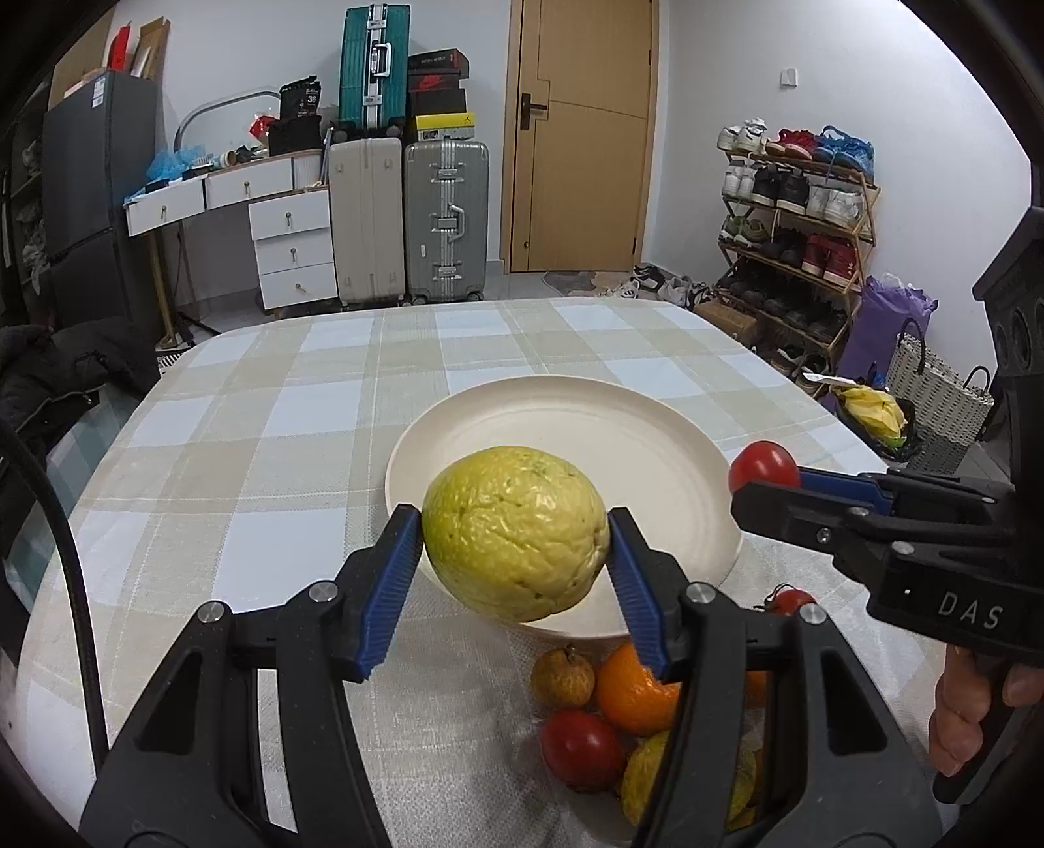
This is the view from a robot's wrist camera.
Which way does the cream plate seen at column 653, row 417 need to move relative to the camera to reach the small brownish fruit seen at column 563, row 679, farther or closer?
closer
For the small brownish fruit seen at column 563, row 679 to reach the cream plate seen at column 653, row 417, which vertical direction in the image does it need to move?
up
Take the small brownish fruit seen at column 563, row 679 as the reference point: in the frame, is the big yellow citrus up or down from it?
up
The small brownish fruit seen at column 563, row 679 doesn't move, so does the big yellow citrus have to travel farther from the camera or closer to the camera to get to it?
farther
